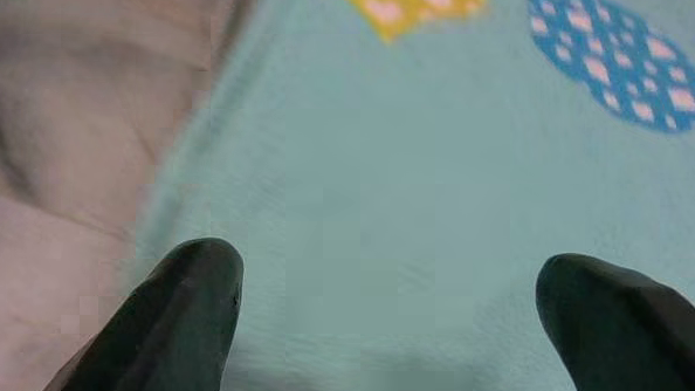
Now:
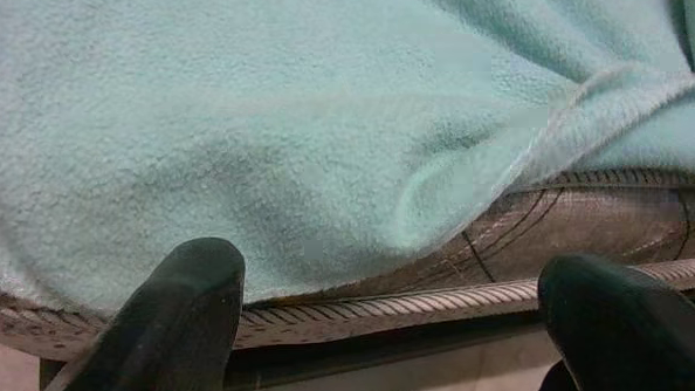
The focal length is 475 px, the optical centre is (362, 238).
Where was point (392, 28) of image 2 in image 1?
hidden
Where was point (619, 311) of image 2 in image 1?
on the gripper
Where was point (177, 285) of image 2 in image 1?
on the gripper
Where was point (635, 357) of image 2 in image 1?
on the gripper
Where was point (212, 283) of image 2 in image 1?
on the gripper
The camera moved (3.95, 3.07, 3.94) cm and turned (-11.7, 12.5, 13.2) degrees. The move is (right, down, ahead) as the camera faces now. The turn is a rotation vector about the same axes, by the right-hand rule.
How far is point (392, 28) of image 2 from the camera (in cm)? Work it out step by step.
Same point in image 1: hidden, so can't triangulate
Depth ≈ 16.3 cm
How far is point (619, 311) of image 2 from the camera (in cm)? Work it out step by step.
Same point in image 1: it moves with the camera, so can't triangulate
Depth ≈ 7.6 cm
